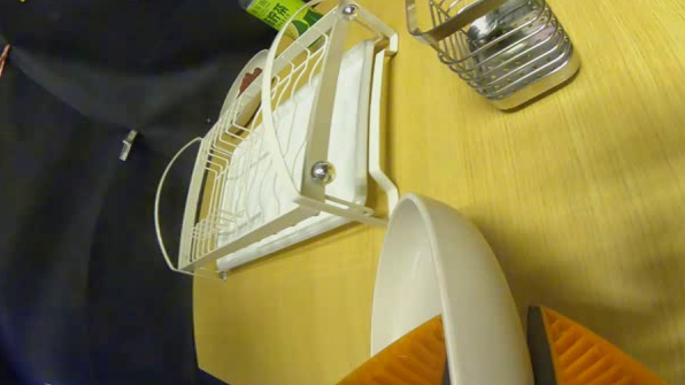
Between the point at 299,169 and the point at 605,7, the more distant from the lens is the point at 299,169.
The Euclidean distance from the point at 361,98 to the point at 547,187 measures 20.8 cm.
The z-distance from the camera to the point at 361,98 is 34.2 cm.
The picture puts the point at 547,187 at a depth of 18.6 cm.
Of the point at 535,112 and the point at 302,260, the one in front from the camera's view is the point at 535,112.
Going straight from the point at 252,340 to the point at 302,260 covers 18.0 cm.
